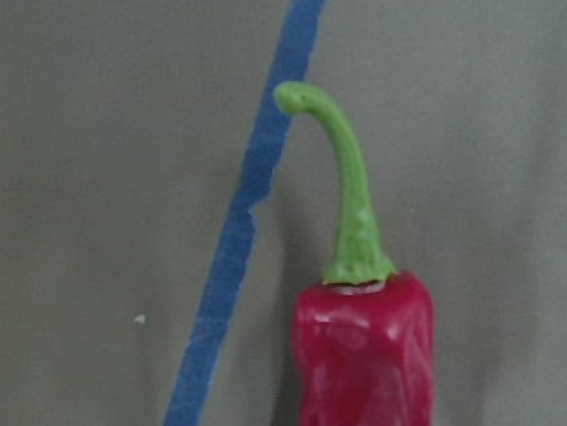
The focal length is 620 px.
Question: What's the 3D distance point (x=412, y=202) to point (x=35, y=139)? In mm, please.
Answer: 107 mm

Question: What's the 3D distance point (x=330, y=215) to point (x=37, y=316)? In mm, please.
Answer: 88 mm

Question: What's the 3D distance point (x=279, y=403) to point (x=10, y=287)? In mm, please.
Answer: 83 mm

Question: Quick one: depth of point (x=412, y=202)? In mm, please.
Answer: 173 mm

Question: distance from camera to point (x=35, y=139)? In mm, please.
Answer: 178 mm

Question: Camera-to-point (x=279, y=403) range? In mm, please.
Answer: 178 mm

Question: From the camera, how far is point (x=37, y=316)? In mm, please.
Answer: 180 mm

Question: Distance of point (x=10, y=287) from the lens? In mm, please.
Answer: 181 mm

